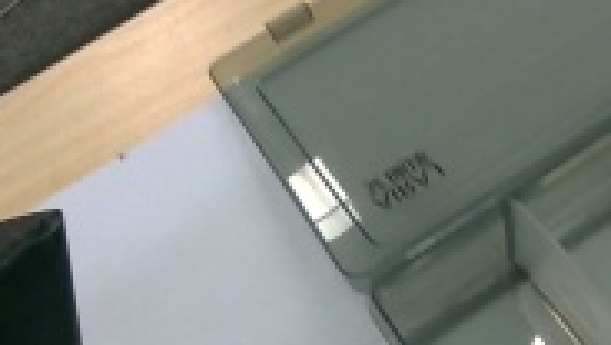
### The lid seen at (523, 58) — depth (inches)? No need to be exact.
11 inches

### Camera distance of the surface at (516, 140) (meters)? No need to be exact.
0.25 meters

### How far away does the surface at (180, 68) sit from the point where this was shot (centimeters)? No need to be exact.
35 centimeters

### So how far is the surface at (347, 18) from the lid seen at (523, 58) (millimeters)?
75 millimeters

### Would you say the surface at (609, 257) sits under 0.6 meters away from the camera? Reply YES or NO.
YES

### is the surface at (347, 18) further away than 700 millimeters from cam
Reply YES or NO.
NO

